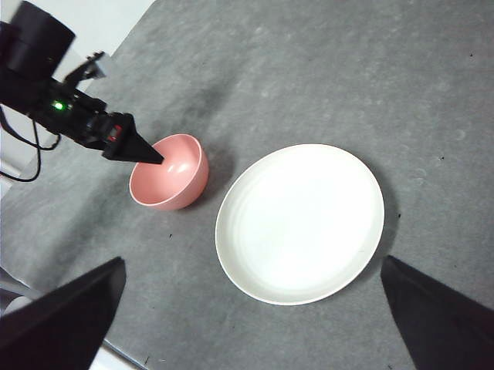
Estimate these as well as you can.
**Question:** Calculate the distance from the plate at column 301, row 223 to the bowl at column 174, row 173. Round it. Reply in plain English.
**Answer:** Somewhere around 23 centimetres.

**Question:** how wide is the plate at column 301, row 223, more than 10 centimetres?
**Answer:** yes

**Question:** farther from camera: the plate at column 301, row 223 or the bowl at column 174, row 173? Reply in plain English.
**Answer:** My answer is the bowl.

